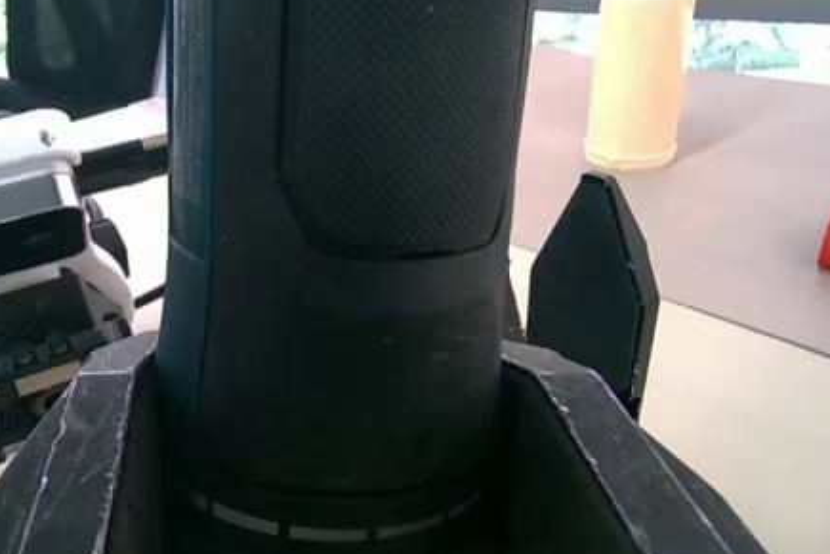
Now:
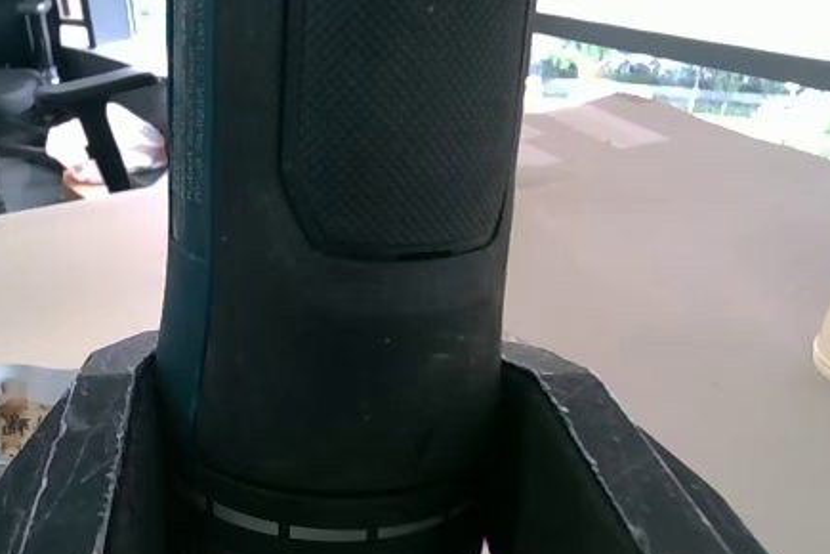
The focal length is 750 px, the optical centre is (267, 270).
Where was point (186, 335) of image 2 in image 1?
on the gripper
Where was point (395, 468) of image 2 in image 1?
on the gripper
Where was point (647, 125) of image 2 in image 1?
hidden
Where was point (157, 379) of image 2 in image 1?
on the gripper
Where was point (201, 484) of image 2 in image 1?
on the gripper
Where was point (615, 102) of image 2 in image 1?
hidden
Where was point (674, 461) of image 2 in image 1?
on the gripper
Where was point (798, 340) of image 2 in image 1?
[574, 159]
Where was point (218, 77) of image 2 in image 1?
on the gripper
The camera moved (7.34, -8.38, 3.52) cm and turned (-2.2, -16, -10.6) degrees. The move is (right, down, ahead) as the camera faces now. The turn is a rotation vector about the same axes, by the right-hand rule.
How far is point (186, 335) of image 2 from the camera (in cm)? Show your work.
In image 1: it moves with the camera, so can't triangulate
Estimated depth: about 7.4 cm
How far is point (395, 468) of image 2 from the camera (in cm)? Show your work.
In image 1: it moves with the camera, so can't triangulate
Estimated depth: about 7.3 cm
